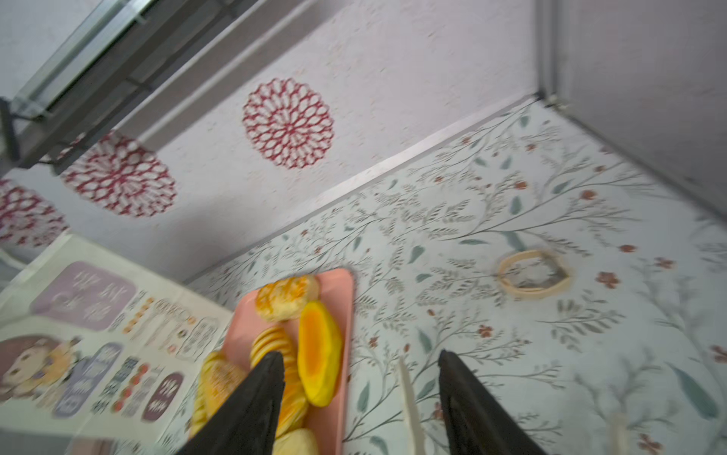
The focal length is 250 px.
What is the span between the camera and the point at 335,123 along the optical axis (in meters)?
0.50

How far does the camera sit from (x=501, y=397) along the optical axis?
2.78 inches

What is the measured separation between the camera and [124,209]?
579mm

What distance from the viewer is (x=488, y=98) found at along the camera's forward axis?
492 millimetres

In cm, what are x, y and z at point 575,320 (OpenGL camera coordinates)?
(21.0, -9.1, -24.9)

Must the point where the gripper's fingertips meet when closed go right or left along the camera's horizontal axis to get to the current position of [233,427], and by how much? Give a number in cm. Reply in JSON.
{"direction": "left", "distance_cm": 3.3}

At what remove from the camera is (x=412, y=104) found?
489 mm

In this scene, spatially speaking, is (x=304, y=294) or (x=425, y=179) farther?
(x=425, y=179)

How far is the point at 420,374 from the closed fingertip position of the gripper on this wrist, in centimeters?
23.5

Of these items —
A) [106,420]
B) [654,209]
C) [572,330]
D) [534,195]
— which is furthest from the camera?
[106,420]

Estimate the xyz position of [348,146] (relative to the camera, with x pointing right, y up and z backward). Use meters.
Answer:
(-0.026, 0.146, -0.534)

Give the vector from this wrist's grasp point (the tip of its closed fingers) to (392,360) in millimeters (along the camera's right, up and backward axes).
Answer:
(40, -109, -218)

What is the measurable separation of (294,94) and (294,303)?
0.34 metres

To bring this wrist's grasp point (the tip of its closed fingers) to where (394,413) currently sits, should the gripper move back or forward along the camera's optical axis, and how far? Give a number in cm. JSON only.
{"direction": "forward", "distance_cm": 18.4}

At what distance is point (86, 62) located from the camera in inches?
13.92

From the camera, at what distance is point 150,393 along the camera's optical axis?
412 millimetres

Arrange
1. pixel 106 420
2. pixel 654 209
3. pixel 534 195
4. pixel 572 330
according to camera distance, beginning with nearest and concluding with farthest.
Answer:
1. pixel 572 330
2. pixel 654 209
3. pixel 534 195
4. pixel 106 420

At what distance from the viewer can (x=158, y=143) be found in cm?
48.9

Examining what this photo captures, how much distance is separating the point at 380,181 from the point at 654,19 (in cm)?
40.0

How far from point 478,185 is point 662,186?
0.19 meters

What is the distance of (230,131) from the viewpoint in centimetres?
49.0

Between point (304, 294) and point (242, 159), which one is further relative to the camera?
point (242, 159)

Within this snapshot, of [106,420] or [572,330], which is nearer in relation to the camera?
[572,330]

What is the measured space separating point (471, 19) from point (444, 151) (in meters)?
0.20

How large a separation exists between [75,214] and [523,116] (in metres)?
0.95

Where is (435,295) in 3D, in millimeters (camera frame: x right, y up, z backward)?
(97, -90, -334)

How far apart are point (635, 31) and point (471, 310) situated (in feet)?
1.21
